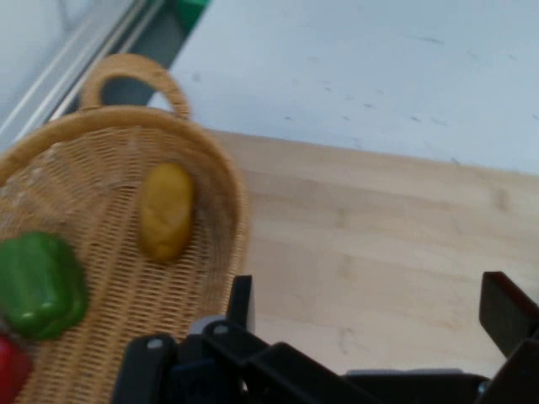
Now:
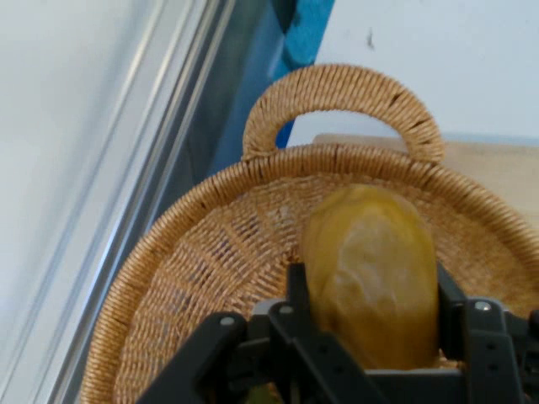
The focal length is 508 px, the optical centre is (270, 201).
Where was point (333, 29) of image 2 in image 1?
[177, 65]
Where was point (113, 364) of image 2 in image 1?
out of view
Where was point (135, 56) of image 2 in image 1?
[44, 71]
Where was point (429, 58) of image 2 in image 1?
[229, 87]
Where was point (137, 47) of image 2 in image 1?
[47, 66]
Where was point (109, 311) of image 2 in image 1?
out of view
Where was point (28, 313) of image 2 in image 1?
out of view
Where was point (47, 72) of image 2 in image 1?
out of view
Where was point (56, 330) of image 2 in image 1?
out of view
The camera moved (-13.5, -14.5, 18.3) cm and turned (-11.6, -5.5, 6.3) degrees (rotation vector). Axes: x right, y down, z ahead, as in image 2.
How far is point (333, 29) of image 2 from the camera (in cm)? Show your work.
Match in image 1: (177, 65)
Lens distortion: small
With the camera's turn undone = (177, 65) rotated by (11.6, 5.5, -6.3) degrees = (200, -41)
Parallax in x = 200 − 333 = -133 px
Pixels from centre = 200 − 270 = -70 px
Depth = (focal length × move right − pixels from centre × move ahead) ÷ parallax = (508 × (-13.5) − (-70) × 18.3) ÷ (-133) = (-6858 − (-1281)) ÷ (-133) = -5577 ÷ (-133) = 41.9 cm
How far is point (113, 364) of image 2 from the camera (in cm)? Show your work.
Match in image 1: out of view, so can't triangulate
Depth by eye ≈ 30.6 cm
